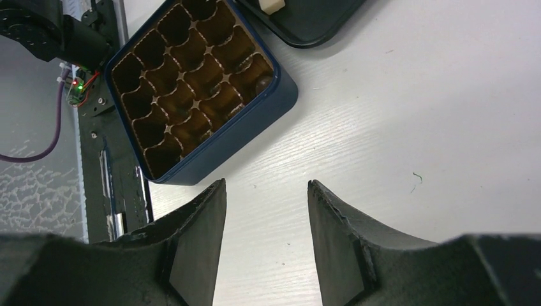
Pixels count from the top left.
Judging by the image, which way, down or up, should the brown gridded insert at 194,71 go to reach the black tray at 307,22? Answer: up
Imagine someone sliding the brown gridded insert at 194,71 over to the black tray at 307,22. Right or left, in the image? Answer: right
